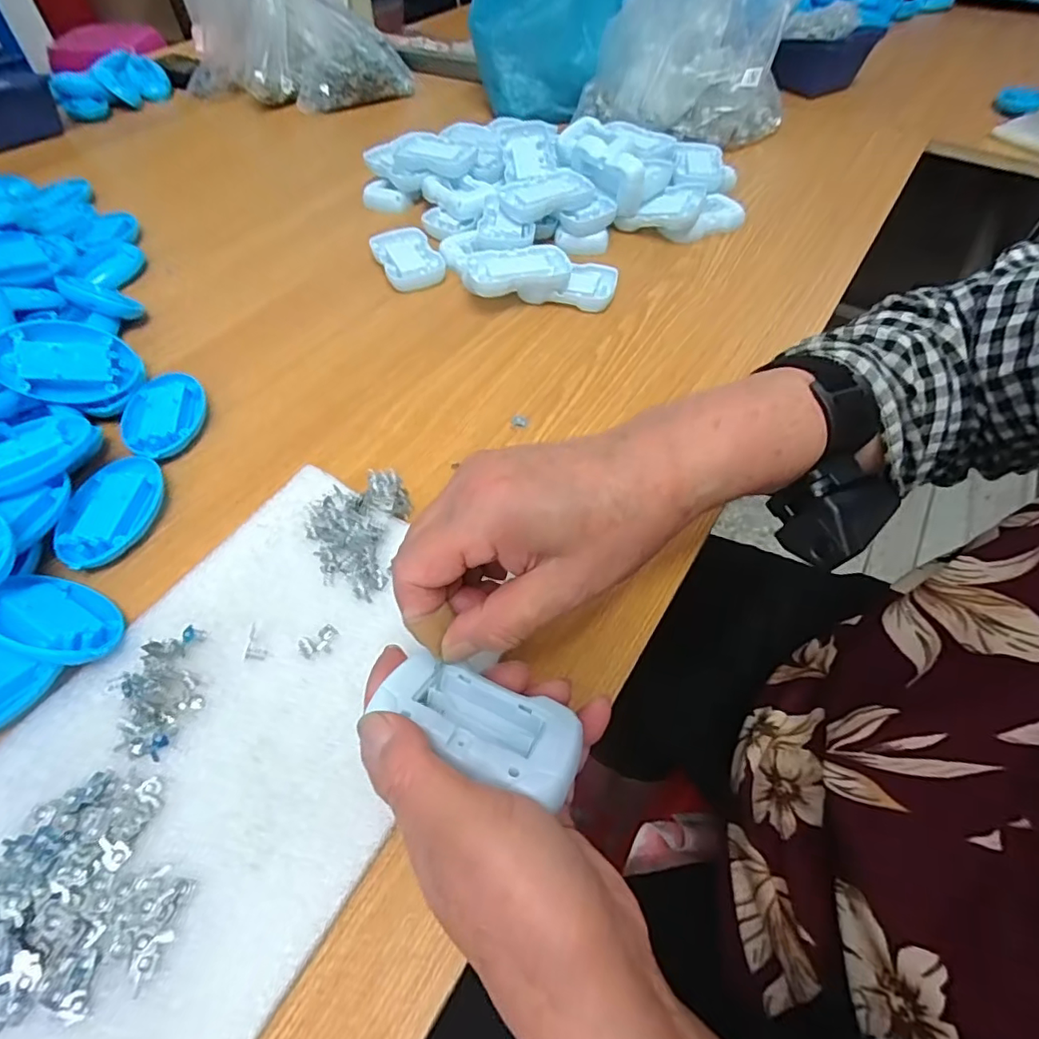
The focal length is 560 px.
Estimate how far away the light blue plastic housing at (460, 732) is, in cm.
23.1
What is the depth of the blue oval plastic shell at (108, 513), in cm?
35.9
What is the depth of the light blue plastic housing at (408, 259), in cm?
54.1
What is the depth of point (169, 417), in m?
0.40
